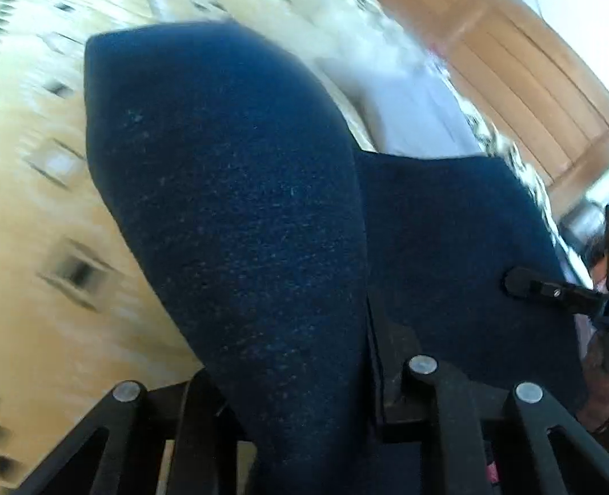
From the camera's viewpoint, is the spot at (79, 202) closer in than the spot at (353, 455)? no
is the wooden headboard more distant from the lens than the spot at (85, 182) yes
